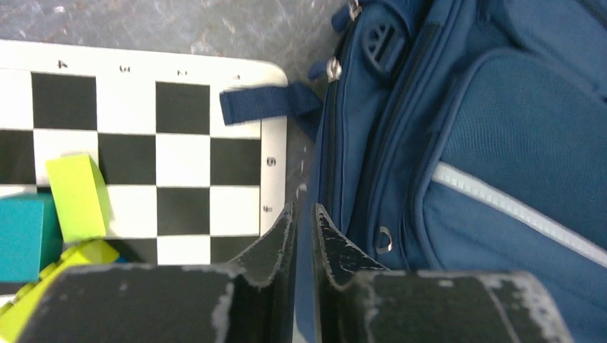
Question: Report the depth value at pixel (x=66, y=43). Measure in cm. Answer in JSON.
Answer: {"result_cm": 20.1}

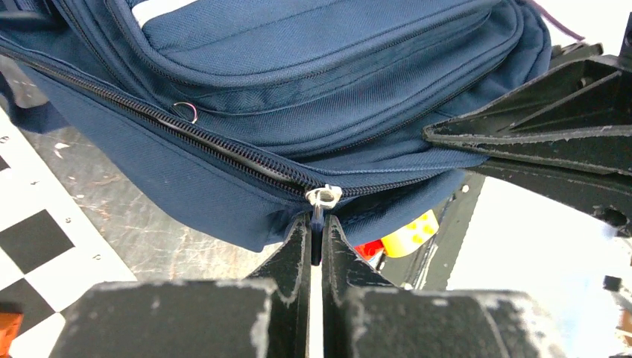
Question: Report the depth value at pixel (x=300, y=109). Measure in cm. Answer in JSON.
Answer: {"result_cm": 15.6}

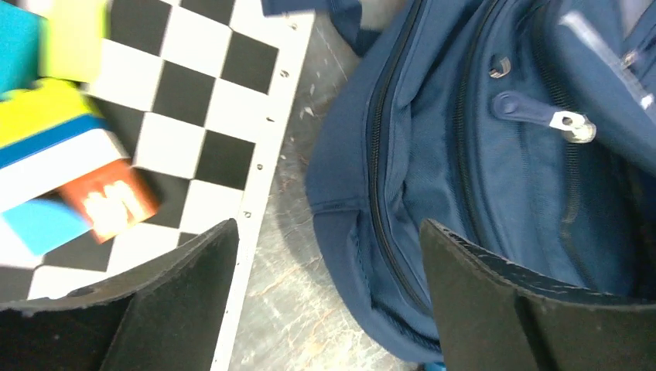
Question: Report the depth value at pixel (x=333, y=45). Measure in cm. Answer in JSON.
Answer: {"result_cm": 26.7}

